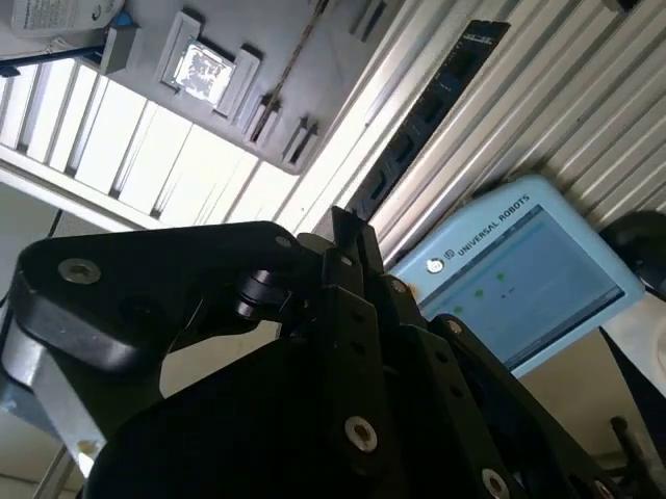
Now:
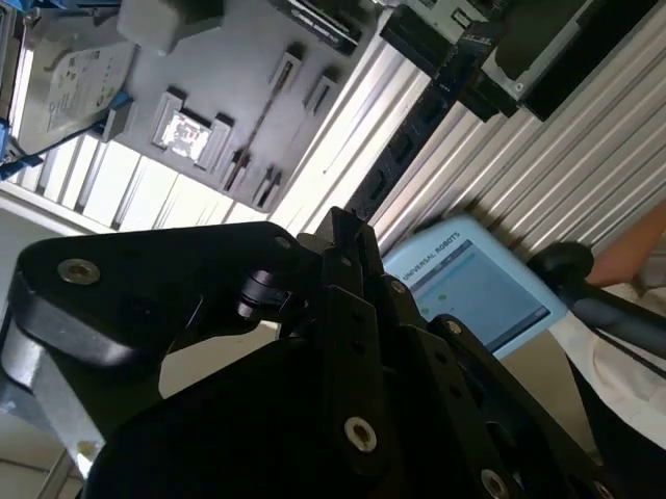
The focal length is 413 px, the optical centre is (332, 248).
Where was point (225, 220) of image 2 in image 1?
[247, 185]
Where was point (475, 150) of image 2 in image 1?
[549, 95]
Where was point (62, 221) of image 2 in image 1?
[50, 187]
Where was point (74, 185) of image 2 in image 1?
[64, 141]
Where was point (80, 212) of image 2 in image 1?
[72, 176]
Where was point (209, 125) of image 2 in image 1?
[233, 58]
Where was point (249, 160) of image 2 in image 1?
[279, 106]
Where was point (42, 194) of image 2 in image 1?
[24, 153]
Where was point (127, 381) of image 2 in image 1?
on the gripper
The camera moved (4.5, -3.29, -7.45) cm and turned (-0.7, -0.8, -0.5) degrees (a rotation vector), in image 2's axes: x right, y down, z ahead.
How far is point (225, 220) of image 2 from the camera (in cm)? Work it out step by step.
Match in image 1: (247, 185)
Lens distortion: small
With the camera's turn undone = (247, 185) rotated by (0.7, 0.8, 0.5) degrees = (253, 179)
Shift in y = 179 - 220 = -41 px
Pixels from centre = 179 - 248 = -69 px
Depth = (focal length * move down - pixels from centre * move ahead) / shift = (413 * (-3.29) - (-69) * (-7.45)) / (-41) = (-1358.77 - 514.05) / (-41) = -1872.82 / (-41) = 45.7 cm
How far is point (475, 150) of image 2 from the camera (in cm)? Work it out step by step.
Match in image 1: (549, 95)
Lens distortion: small
With the camera's turn undone = (549, 95) rotated by (0.7, 0.8, 0.5) degrees = (559, 90)
Shift in x = 559 - 475 = 84 px
Pixels from centre = 559 - 332 = 227 px
Depth = (focal length * move right - pixels from centre * move ahead) / shift = (413 * 4.5 - 227 * (-7.45)) / 84 = (1858.5 - (-1691.15)) / 84 = 3549.65 / 84 = 42.3 cm
